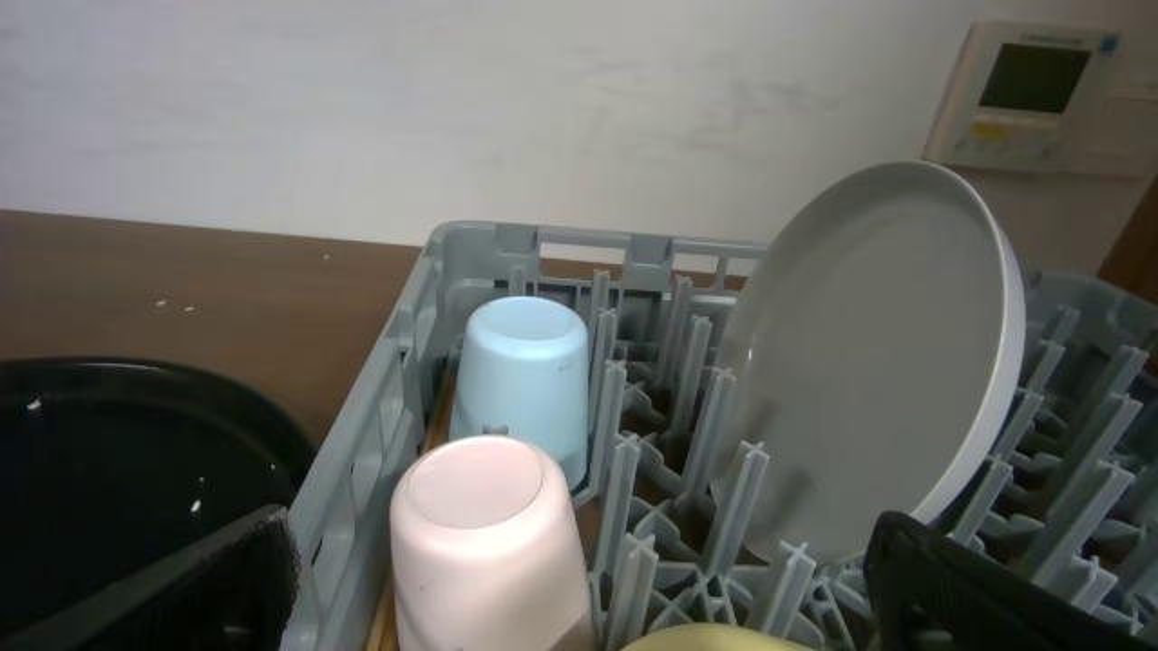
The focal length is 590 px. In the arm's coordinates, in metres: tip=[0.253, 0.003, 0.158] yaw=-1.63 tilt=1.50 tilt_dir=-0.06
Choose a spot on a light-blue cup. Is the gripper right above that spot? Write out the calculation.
Light-blue cup: pixel (525, 391)
Spot straight below the gripper: below the image
Offset right in the image ≈ -0.017 m
Offset up in the image ≈ 0.147 m
Image right, in the arm's axes = (cos(yaw), sin(yaw)) = (cos(-1.63), sin(-1.63)) = (-0.059, -0.998)
Image up, in the arm's axes = (-sin(yaw), cos(yaw)) = (0.998, -0.059)
Move = offset right × image right + offset up × image up = -0.017 × (-0.059, -0.998) + 0.147 × (0.998, -0.059) = (0.148, 0.008) m
Target = tip + move = (0.253, 0.003) + (0.148, 0.008) = (0.401, 0.011) m
Length of the move = √(0.148² + 0.008²) = 0.148 m
Lined up (within 0.02 m)? 0.148 ≥ 0.02, so no
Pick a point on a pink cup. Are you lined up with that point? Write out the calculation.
Pink cup: pixel (489, 541)
Spot straight below the gripper: below the image
Offset right in the image ≈ -0.020 m
Offset up in the image ≈ 0.052 m
Image right, in the arm's axes = (cos(yaw), sin(yaw)) = (cos(-1.63), sin(-1.63)) = (-0.059, -0.998)
Image up, in the arm's axes = (-sin(yaw), cos(yaw)) = (0.998, -0.059)
Move = offset right × image right + offset up × image up = -0.020 × (-0.059, -0.998) + 0.052 × (0.998, -0.059) = (0.053, 0.017) m
Target = tip + move = (0.253, 0.003) + (0.053, 0.017) = (0.306, 0.020) m
Length of the move = √(0.053² + 0.017²) = 0.056 m
Lined up (within 0.02 m)? 0.056 ≥ 0.02, so no
